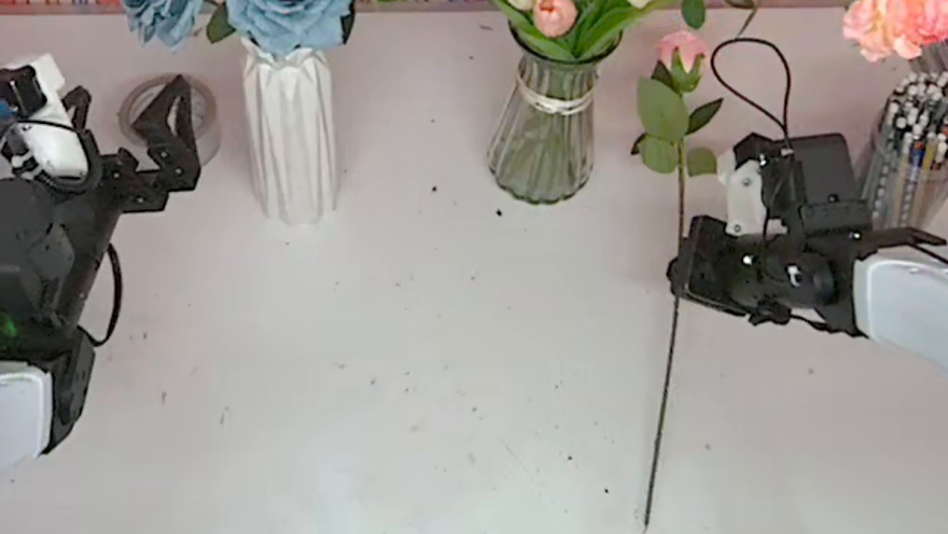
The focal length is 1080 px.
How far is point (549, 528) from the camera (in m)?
0.86
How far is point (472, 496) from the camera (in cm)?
88.3
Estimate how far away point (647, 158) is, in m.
1.01
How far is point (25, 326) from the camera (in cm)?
69.3
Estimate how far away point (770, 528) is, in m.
0.87
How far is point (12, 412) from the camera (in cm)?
62.0
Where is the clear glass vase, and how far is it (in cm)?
(543, 146), 102.0 cm
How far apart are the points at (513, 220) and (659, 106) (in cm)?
17.7
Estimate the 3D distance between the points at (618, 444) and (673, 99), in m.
0.33
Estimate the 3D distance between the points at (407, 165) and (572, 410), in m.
0.29
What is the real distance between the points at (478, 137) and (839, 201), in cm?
42.2
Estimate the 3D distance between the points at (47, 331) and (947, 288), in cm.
54.4
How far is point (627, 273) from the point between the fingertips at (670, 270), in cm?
5.9
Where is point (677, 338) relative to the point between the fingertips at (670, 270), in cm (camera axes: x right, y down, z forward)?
-0.3, 5.3, -3.5
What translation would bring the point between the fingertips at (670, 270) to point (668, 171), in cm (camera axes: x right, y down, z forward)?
1.0, -8.6, 4.2
